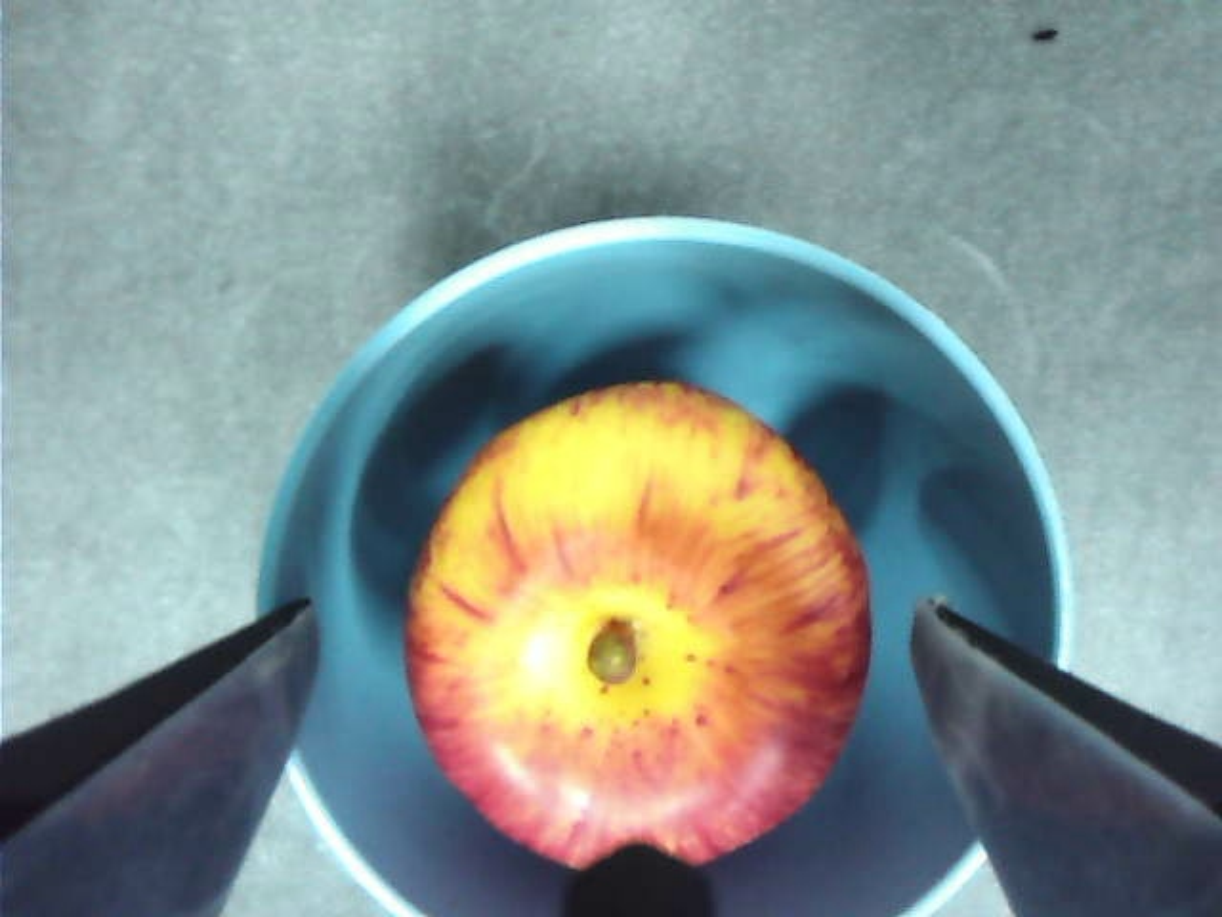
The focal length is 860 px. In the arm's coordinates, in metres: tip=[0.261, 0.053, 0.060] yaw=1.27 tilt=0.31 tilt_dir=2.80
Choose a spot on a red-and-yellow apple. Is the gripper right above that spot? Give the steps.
Red-and-yellow apple: at (640, 652)
Spot straight below the gripper: (625, 621)
Error right in the image: about 0.002 m
Error up in the image: about -0.002 m
Image right, in the arm's axes = (cos(yaw), sin(yaw)) = (cos(1.27), sin(1.27)) = (0.296, 0.955)
Image up, in the arm's axes = (-sin(yaw), cos(yaw)) = (-0.955, 0.296)
Move = error right * image right + error up * image up = 0.002 * (0.296, 0.955) + (-0.002) * (-0.955, 0.296) = (0.003, 0.001) m
New position = tip + move = (0.261, 0.053) + (0.003, 0.001) = (0.264, 0.054) m
Length of the move = sqrt(0.003^2 + 0.001^2) = 0.003 m
Lined up (within 0.02 m)? 0.003 < 0.02, so yes
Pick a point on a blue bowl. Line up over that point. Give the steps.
Blue bowl: at (917, 480)
Spot straight below the gripper: (625, 621)
Error right in the image: about 0.054 m
Error up in the image: about 0.020 m
Image right, in the arm's axes = (cos(yaw), sin(yaw)) = (cos(1.27), sin(1.27)) = (0.296, 0.955)
Image up, in the arm's axes = (-sin(yaw), cos(yaw)) = (-0.955, 0.296)
Move = error right * image right + error up * image up = 0.054 * (0.296, 0.955) + 0.020 * (-0.955, 0.296) = (-0.003, 0.057) m
New position = tip + move = (0.261, 0.053) + (-0.003, 0.057) = (0.258, 0.110) m
Length of the move = sqrt((-0.003)^2 + 0.057^2) = 0.057 m
Lined up before moving (within 0.02 m)? 0.057 >= 0.02, so no
